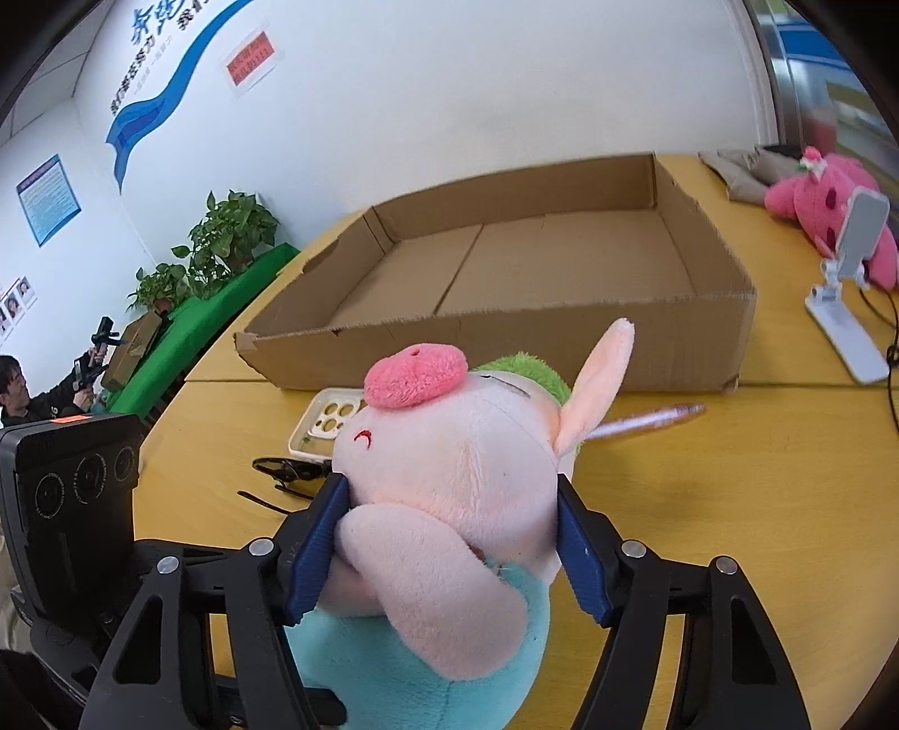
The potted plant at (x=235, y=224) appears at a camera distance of 40 inches.
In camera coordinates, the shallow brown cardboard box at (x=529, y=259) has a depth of 15 inches.
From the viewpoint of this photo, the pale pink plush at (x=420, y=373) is 4 inches away.
